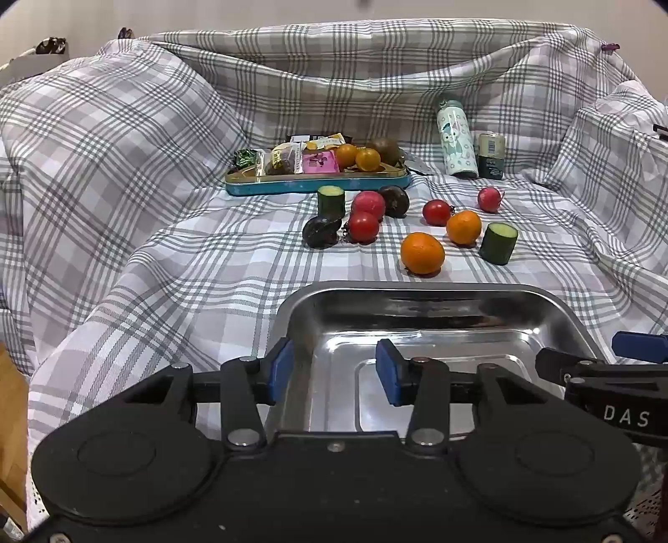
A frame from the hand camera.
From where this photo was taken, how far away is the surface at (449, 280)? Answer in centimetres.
27.7 centimetres.
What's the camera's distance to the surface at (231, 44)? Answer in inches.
18.9 inches.
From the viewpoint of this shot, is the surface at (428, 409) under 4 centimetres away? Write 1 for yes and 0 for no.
0
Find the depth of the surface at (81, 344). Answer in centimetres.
12.2 centimetres.
